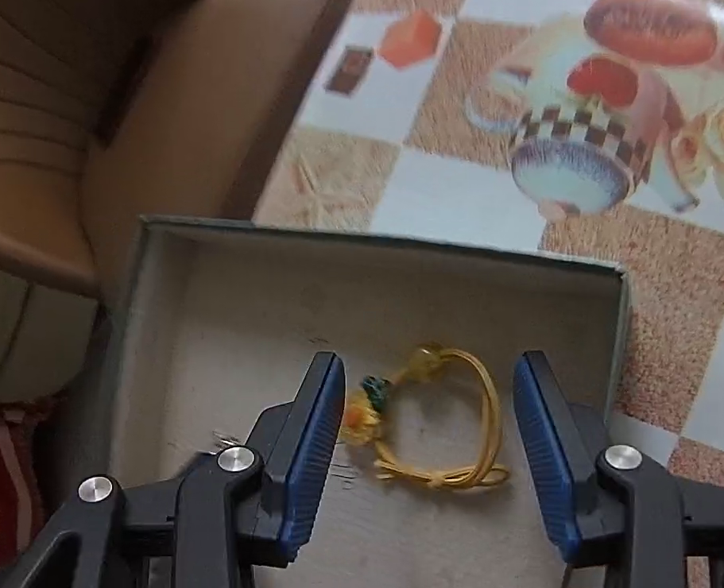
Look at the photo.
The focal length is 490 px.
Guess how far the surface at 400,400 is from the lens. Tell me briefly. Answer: Around 6.6 inches.
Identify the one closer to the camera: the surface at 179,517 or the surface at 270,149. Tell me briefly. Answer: The surface at 179,517 is nearer the lens.
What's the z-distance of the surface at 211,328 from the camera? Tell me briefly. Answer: The camera is 8.9 inches from the surface at 211,328.
